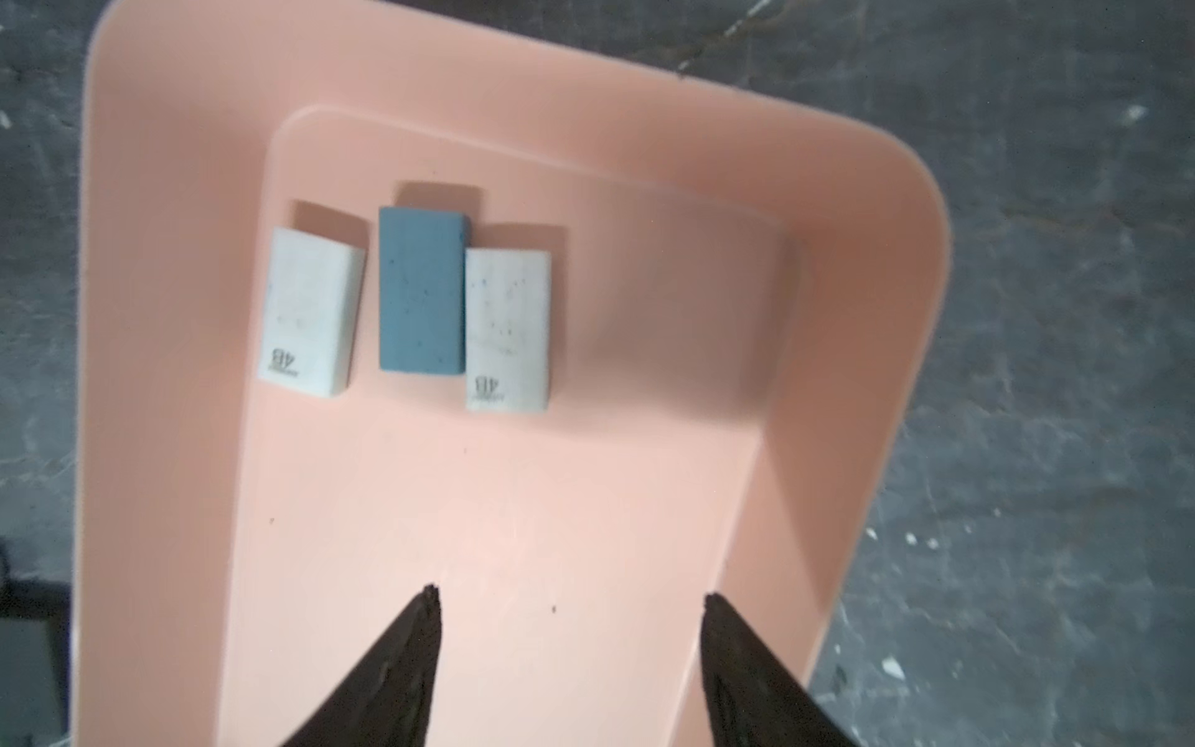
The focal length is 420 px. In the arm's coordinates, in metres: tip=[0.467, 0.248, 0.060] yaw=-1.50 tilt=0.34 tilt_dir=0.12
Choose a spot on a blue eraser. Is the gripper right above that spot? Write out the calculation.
Blue eraser: pixel (421, 237)
Going straight down, the gripper lands at: (582, 518)
Offset right in the image ≈ -0.046 m
Offset up in the image ≈ 0.083 m
Image right, in the arm's axes = (cos(yaw), sin(yaw)) = (cos(-1.50), sin(-1.50)) = (0.071, -0.997)
Image up, in the arm's axes = (-sin(yaw), cos(yaw)) = (0.997, 0.071)
Move = offset right × image right + offset up × image up = -0.046 × (0.071, -0.997) + 0.083 × (0.997, 0.071) = (0.079, 0.052) m
New position = tip + move = (0.467, 0.248) + (0.079, 0.052) = (0.546, 0.300) m
Distance to move = √(0.079² + 0.052²) = 0.095 m
Lined up (within 0.02 m)? 0.095 ≥ 0.02, so no
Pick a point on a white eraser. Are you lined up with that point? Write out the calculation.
White eraser: pixel (313, 294)
Going straight down, the gripper lands at: (582, 518)
Offset right in the image ≈ -0.080 m
Offset up in the image ≈ 0.069 m
Image right, in the arm's axes = (cos(yaw), sin(yaw)) = (cos(-1.50), sin(-1.50)) = (0.071, -0.997)
Image up, in the arm's axes = (-sin(yaw), cos(yaw)) = (0.997, 0.071)
Move = offset right × image right + offset up × image up = -0.080 × (0.071, -0.997) + 0.069 × (0.997, 0.071) = (0.063, 0.085) m
New position = tip + move = (0.467, 0.248) + (0.063, 0.085) = (0.530, 0.333) m
Distance to move = √(0.063² + 0.085²) = 0.106 m
Lined up (within 0.02 m)? 0.106 ≥ 0.02, so no
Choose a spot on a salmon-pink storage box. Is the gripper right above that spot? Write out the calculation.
Salmon-pink storage box: pixel (736, 221)
Going straight down, the gripper lands at: (582, 518)
Offset right in the image ≈ 0.046 m
Offset up in the image ≈ 0.090 m
Image right, in the arm's axes = (cos(yaw), sin(yaw)) = (cos(-1.50), sin(-1.50)) = (0.071, -0.997)
Image up, in the arm's axes = (-sin(yaw), cos(yaw)) = (0.997, 0.071)
Move = offset right × image right + offset up × image up = 0.046 × (0.071, -0.997) + 0.090 × (0.997, 0.071) = (0.093, -0.039) m
New position = tip + move = (0.467, 0.248) + (0.093, -0.039) = (0.560, 0.209) m
Distance to move = √(0.093² + (-0.039)²) = 0.101 m
Lined up (within 0.02 m)? 0.101 ≥ 0.02, so no
